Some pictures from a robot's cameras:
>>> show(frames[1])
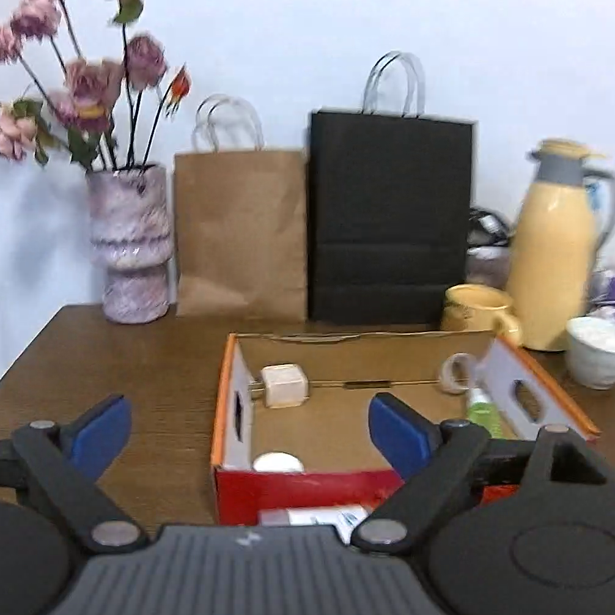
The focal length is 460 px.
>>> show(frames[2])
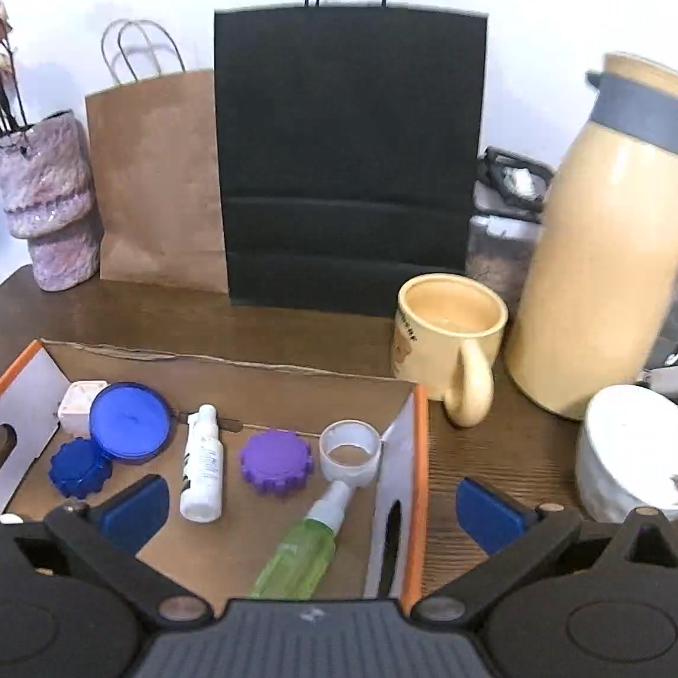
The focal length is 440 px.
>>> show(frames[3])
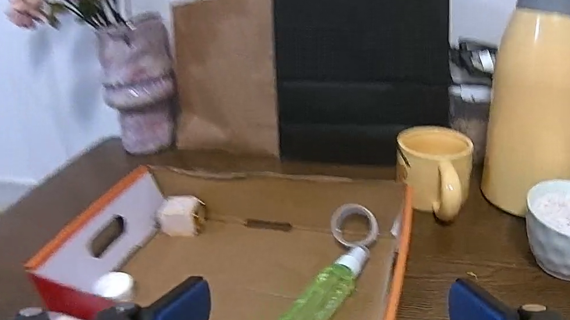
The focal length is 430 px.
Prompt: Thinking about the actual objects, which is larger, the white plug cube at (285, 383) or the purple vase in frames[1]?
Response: The purple vase.

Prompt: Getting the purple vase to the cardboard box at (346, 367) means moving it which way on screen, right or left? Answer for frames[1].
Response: Right.

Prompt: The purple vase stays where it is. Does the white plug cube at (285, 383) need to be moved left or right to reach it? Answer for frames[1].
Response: Left.

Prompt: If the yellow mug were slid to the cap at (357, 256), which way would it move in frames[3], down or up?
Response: Down.

